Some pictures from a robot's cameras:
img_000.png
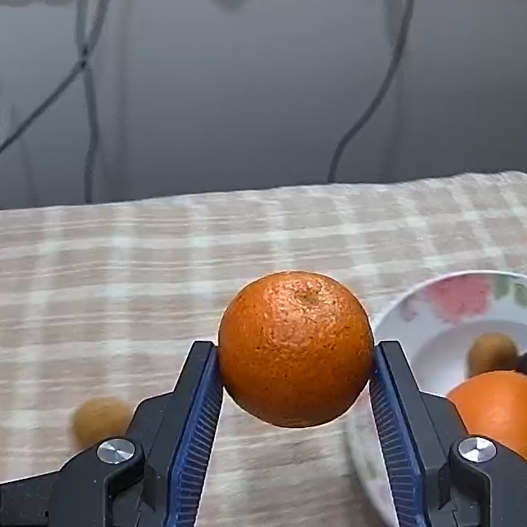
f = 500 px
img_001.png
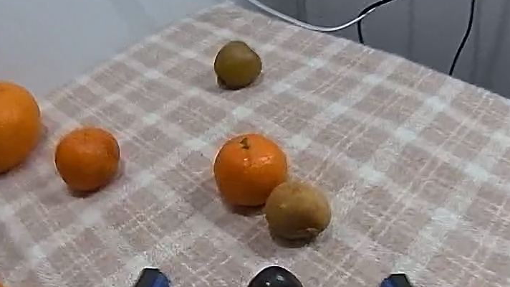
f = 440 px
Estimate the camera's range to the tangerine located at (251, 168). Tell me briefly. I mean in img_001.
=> I'd say 0.212m.
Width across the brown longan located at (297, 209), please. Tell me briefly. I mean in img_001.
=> About 0.032m across.
